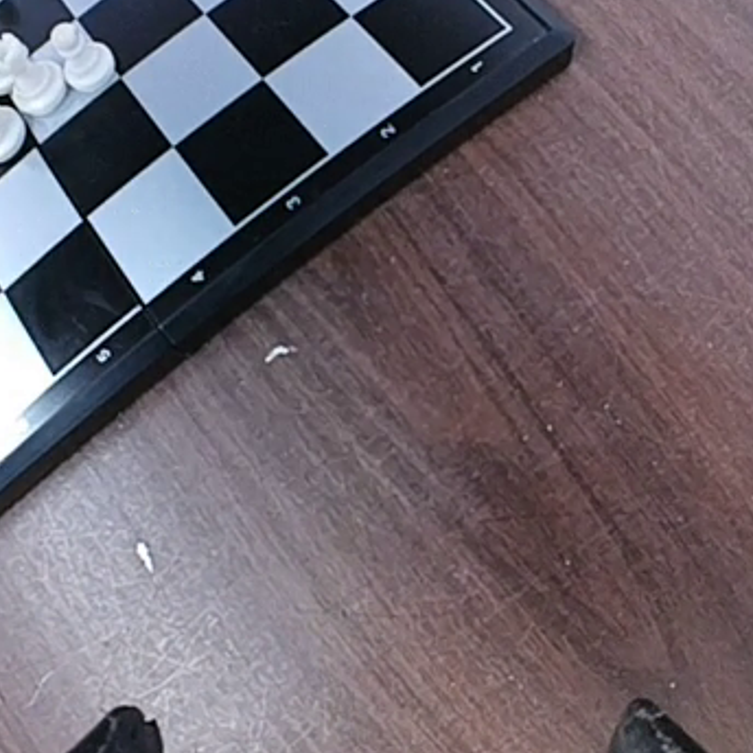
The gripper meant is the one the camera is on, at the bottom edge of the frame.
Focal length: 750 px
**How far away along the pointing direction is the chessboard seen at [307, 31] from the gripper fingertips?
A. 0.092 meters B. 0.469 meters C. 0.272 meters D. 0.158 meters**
D. 0.158 meters

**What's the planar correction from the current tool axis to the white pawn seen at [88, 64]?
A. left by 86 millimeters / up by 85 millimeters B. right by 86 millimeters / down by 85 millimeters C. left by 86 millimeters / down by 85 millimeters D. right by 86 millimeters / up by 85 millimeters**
A. left by 86 millimeters / up by 85 millimeters

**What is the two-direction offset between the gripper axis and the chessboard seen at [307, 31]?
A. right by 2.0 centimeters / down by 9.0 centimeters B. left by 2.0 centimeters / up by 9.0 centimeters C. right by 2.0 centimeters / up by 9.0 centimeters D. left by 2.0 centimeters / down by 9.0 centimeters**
B. left by 2.0 centimeters / up by 9.0 centimeters

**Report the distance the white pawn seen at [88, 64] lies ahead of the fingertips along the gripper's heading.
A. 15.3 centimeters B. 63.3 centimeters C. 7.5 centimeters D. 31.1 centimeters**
A. 15.3 centimeters

